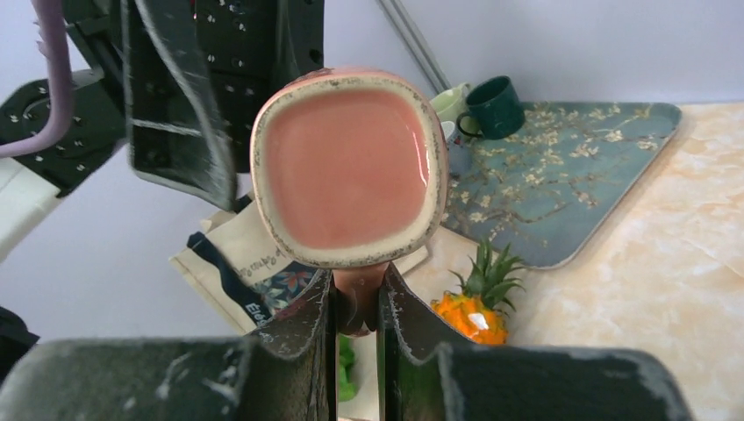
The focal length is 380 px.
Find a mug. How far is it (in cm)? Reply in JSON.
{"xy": [491, 101], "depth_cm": 66.3}
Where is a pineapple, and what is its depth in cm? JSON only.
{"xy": [466, 309], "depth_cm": 40.9}
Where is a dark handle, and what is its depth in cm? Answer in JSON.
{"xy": [466, 114], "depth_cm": 71.6}
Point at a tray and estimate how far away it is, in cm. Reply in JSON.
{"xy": [551, 175], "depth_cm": 57.5}
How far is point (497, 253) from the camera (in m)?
0.547
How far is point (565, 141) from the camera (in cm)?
60.8
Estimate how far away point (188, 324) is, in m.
0.706
